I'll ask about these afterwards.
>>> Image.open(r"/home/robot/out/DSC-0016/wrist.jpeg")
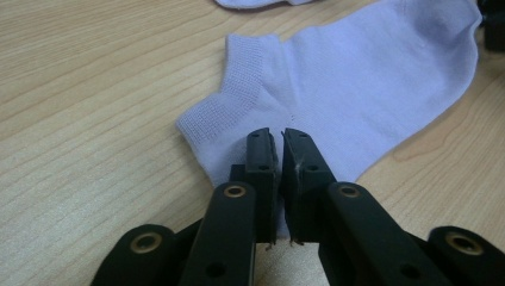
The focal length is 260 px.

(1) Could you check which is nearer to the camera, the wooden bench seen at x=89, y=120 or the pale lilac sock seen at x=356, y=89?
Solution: wooden bench
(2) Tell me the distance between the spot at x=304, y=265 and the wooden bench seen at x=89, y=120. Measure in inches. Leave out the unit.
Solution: 4.1
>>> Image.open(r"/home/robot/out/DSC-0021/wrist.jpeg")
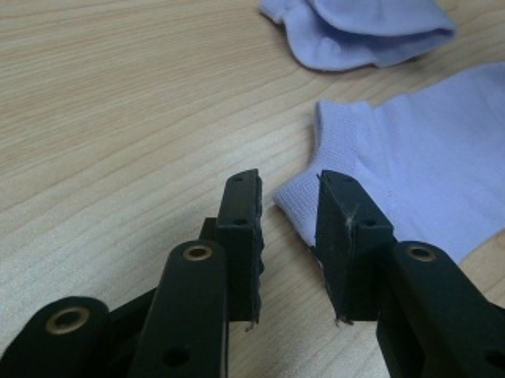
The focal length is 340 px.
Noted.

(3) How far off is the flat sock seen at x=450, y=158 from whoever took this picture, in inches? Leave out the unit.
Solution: 6.5
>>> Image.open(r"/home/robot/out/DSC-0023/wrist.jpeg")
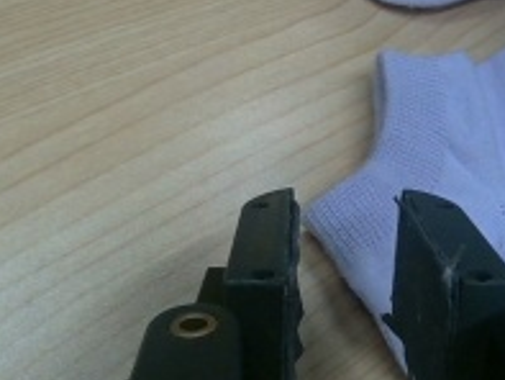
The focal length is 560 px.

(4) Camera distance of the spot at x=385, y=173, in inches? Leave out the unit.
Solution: 5.0
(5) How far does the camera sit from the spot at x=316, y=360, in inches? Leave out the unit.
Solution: 4.6
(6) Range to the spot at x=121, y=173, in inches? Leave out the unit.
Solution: 5.3
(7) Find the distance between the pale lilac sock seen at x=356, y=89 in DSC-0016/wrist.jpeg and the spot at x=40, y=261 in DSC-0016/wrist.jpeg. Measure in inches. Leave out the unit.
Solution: 6.0
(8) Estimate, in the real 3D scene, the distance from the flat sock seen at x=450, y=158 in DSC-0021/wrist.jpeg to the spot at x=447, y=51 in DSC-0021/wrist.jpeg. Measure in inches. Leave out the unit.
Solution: 3.7
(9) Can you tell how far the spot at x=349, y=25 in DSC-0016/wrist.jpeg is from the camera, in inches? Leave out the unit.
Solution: 6.2
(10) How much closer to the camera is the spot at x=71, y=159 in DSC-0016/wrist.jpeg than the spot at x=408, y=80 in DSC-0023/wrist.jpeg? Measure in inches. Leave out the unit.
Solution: 1.8
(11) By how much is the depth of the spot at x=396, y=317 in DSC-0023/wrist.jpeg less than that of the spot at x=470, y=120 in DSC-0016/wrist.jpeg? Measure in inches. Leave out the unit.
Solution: 1.8
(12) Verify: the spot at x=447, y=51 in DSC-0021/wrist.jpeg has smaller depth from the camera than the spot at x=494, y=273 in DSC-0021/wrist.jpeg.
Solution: No
